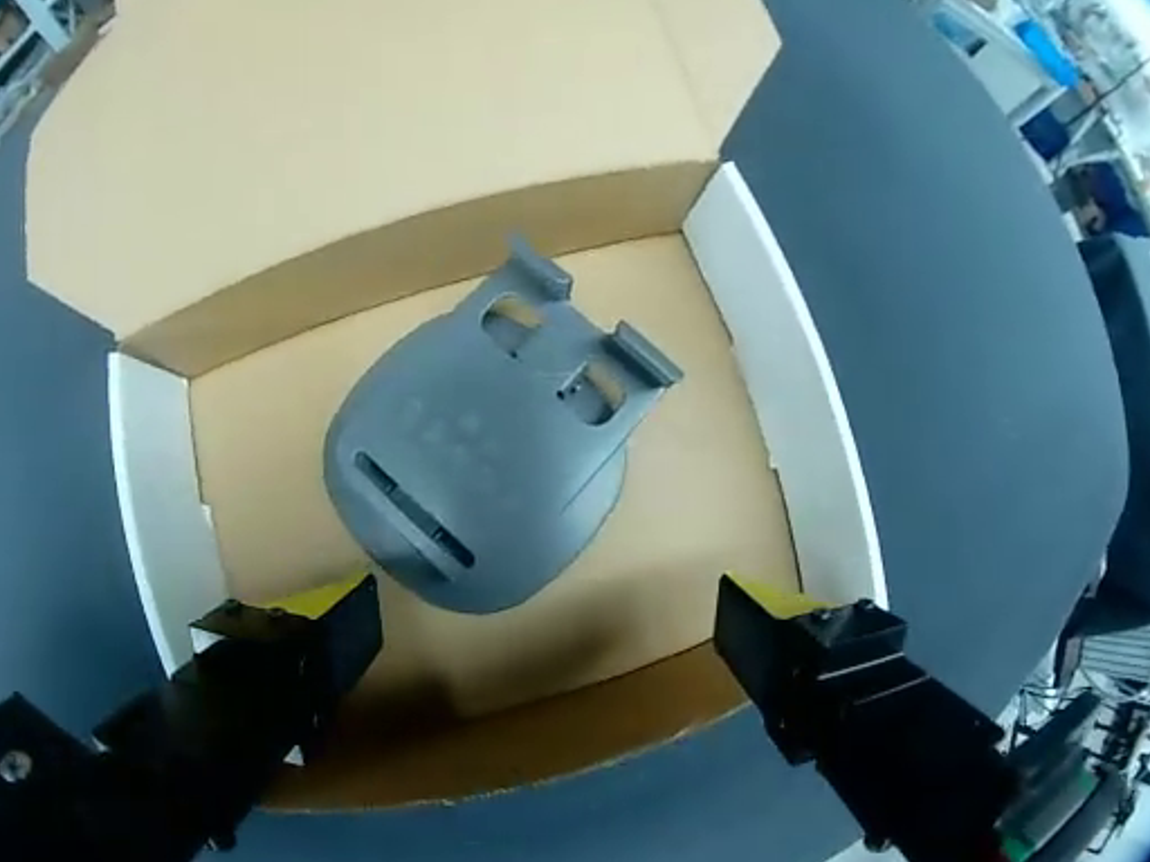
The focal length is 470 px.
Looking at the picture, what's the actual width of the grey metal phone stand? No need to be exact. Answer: 0.09 meters
